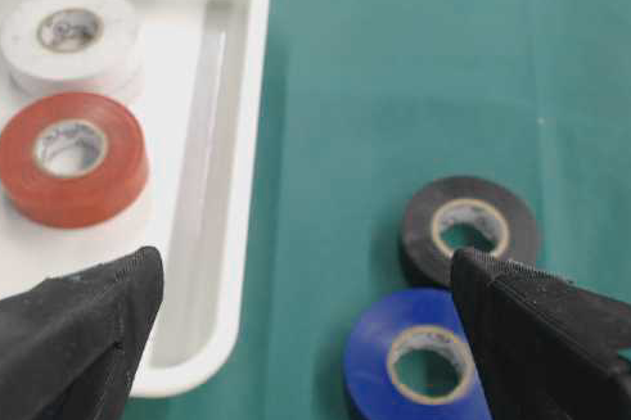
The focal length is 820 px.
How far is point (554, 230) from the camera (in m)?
0.42
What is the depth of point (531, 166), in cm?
44.2
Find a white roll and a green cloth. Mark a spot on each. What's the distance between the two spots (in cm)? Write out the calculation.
White roll: at (68, 40), depth ≈ 47.1 cm
Green cloth: at (542, 63), depth ≈ 48.4 cm
Difference in the image plane ≈ 27.7 cm
Depth difference = 48.4 − 47.1 = 1.3 cm
Total distance = √(difference in the image plane² + depth difference²) = √(27.7² + 1.3²) = 27.7 cm
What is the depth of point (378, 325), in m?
0.37
